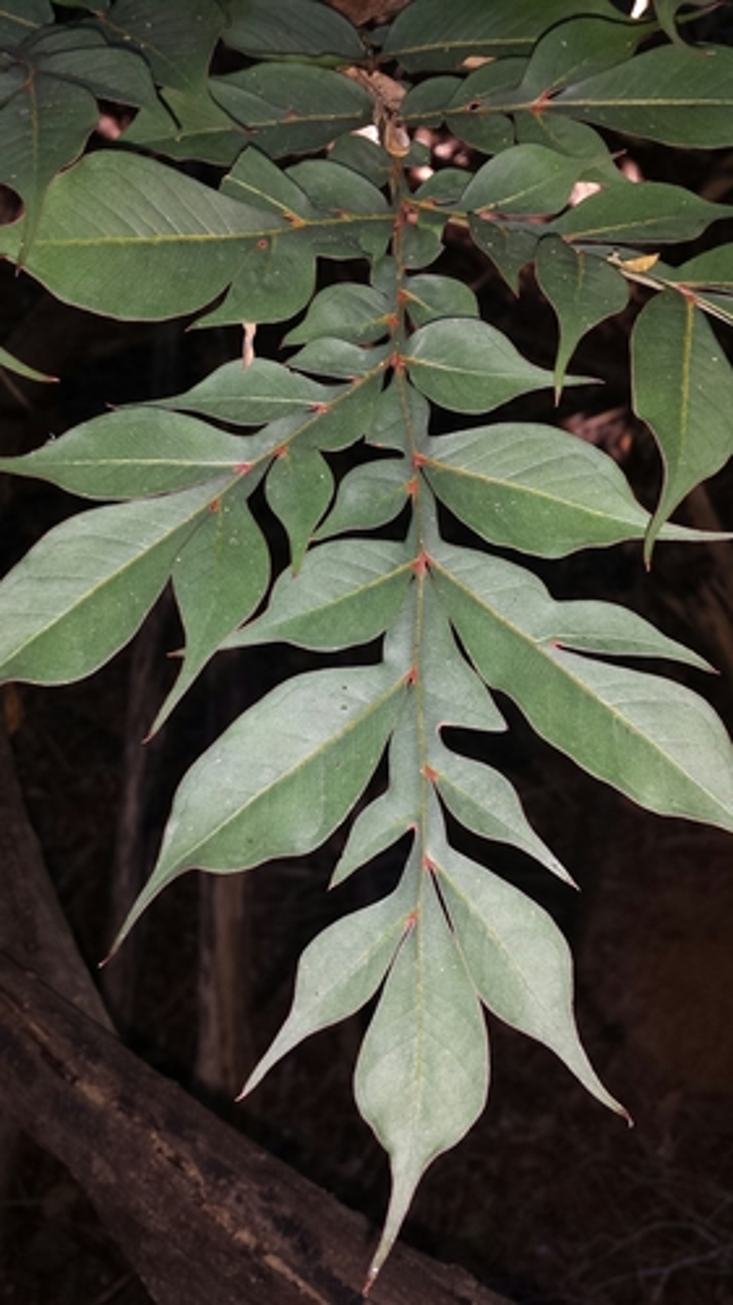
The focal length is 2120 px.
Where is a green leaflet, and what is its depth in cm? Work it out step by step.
Pixel: (423, 1058)
Opposite edges: (371, 1277), (429, 875)
Size in pixels = √((429 − 371)² + (1277 − 875)²) = 406 px
True size ≈ 9.5 cm
Depth = focal length × true size ÷ size in pixels = 2120 × 9.5 ÷ 406 = 49.6 cm
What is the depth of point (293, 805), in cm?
49.8
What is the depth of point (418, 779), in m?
0.517
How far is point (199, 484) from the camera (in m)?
0.509
